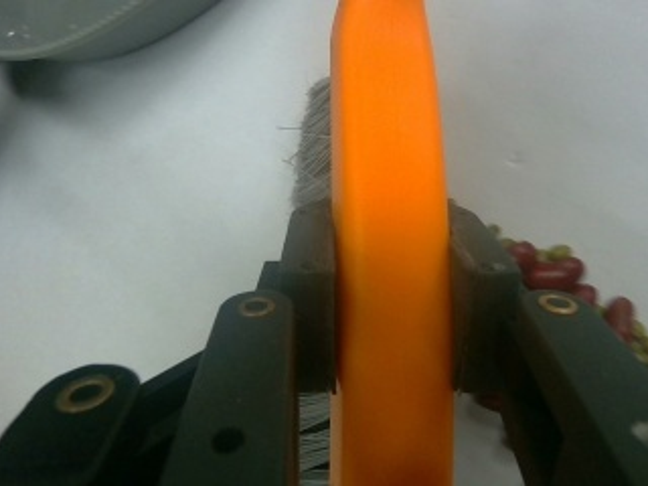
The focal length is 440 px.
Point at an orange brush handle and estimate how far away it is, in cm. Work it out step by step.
Location: (391, 422)
Opposite edges: (337, 243), (446, 243)
Size in pixels = 446 - 337 = 109 px
Actual size ≈ 2.1 cm
Depth = focal length × actual size / size in pixels = 440 × 2.1 / 109 = 8.5 cm
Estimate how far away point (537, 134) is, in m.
0.14
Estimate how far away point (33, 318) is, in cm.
17.7
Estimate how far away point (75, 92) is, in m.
0.20
